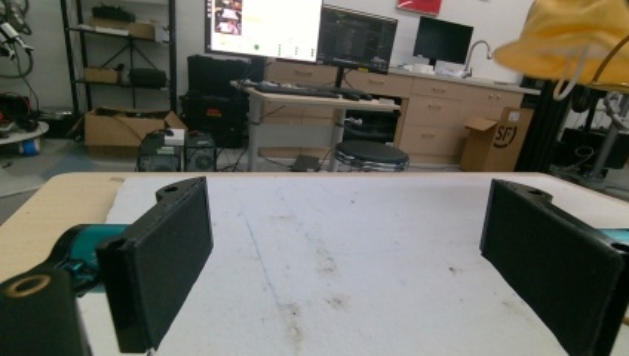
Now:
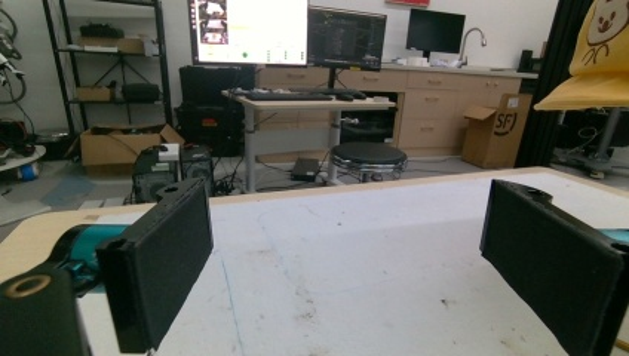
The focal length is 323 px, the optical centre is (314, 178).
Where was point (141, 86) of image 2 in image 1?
[148, 72]
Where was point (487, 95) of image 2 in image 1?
[489, 107]
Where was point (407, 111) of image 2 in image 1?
[409, 117]
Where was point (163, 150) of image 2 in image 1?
[169, 134]
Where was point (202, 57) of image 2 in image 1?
[214, 45]
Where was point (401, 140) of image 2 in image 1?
[401, 145]
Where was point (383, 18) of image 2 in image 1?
[394, 23]
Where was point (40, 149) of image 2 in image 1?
[44, 125]
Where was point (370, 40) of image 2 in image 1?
[379, 43]
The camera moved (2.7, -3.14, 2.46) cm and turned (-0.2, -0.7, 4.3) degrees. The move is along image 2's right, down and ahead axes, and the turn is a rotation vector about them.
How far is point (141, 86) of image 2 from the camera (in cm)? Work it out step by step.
Match in image 1: (148, 72)
Lens distortion: small
Corrected for the turn = (148, 72) rotated by (0.2, 0.7, -4.3) degrees = (145, 84)
Shift in x = 145 - 141 = 4 px, too small to triangulate
Depth by eye ≈ 261.1 cm
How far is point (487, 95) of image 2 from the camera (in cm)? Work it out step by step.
Match in image 1: (489, 107)
Lens distortion: small
Corrected for the turn = (489, 107) rotated by (0.2, 0.7, -4.3) degrees = (488, 92)
Shift in y = 92 - 95 = -3 px, too small to triangulate
Depth by eye ≈ 304.7 cm
